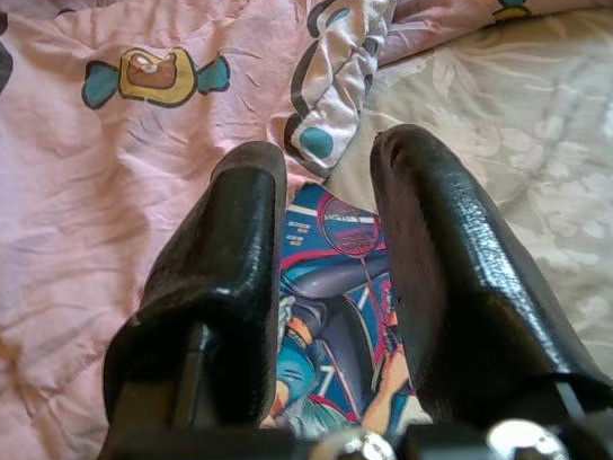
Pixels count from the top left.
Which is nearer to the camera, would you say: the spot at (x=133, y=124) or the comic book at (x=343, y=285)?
The comic book at (x=343, y=285) is in front.

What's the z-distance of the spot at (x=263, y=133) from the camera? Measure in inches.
Close to 14.4 in.

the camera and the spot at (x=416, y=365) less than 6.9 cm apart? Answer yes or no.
No.

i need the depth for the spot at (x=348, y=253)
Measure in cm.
31.0 cm, roughly.

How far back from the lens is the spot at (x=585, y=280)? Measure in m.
It's about 0.302 m away.

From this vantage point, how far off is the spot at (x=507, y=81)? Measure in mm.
423 mm from the camera.

